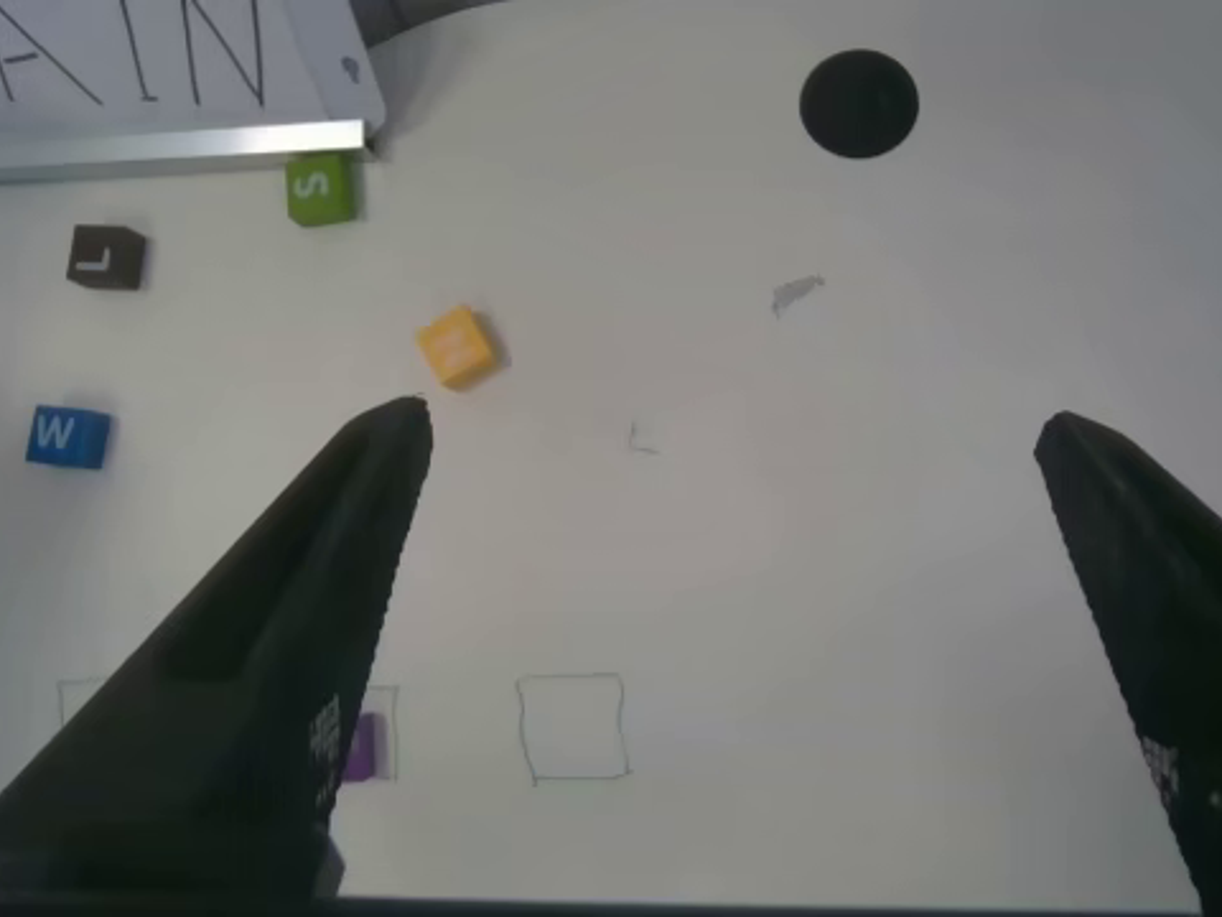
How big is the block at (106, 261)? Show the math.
True span ≈ 3.3 cm
Endpoints: (102, 290), (111, 227)
Span in pixels = √((111 - 102)² + (290 - 227)²) = 64 px
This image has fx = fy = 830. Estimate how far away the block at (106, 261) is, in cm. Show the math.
Depth = focal length × true span / span in pixels = 830 × 3.3 / 64 = 42.8 cm
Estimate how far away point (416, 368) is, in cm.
41.6
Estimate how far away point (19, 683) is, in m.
0.411
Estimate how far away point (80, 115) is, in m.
0.420
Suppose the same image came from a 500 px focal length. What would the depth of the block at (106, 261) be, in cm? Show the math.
Depth = focal length × true span / span in pixels = 500 × 3.3 / 64 = 25.8 cm
